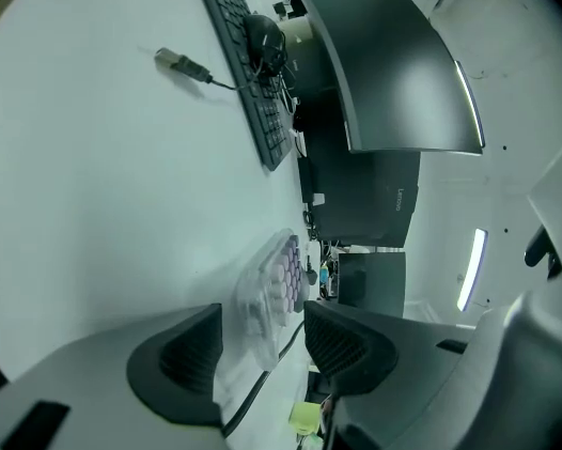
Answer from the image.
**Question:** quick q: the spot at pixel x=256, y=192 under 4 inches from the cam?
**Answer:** Nope

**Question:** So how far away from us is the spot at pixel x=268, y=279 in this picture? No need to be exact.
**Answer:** 5 inches

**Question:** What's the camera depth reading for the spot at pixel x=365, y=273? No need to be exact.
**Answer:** 30 inches

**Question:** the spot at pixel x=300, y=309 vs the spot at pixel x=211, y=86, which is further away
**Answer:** The spot at pixel x=300, y=309

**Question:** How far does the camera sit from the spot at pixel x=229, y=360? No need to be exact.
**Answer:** 4 inches

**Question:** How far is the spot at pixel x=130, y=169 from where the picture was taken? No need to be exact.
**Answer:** 2 inches

